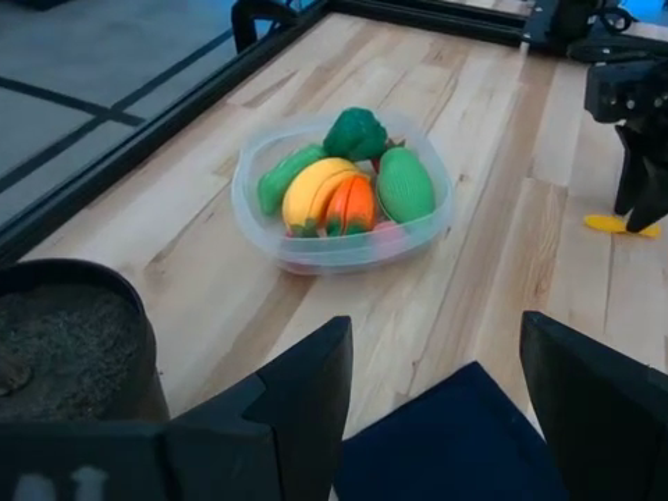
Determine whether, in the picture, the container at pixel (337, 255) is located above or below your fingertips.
above
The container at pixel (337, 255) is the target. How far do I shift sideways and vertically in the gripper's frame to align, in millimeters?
left by 50, down by 54
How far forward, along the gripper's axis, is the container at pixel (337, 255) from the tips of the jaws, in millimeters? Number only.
204
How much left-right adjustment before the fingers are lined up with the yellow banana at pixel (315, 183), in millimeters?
left by 75
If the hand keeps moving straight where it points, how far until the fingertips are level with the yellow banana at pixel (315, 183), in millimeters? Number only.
276
